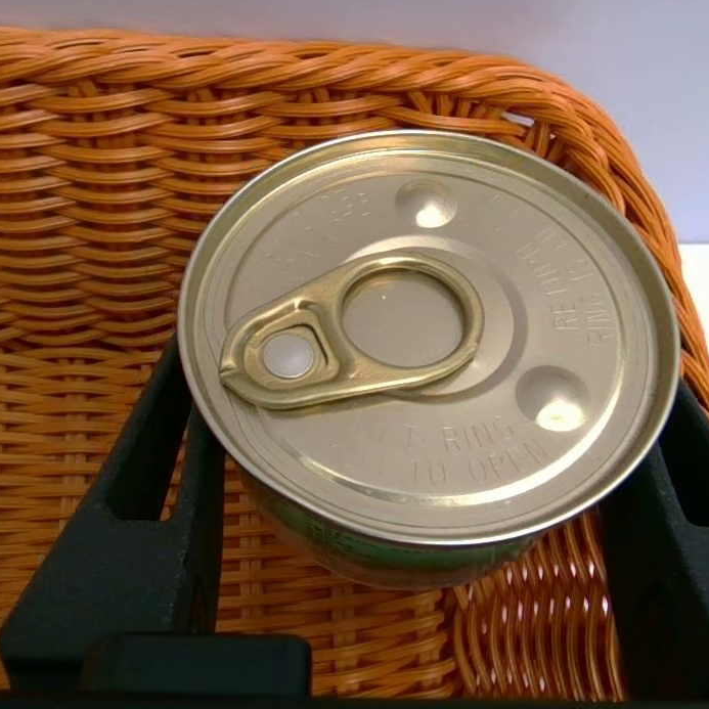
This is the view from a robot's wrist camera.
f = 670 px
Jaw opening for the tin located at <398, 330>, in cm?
6.9
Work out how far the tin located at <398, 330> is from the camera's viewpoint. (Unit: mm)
97
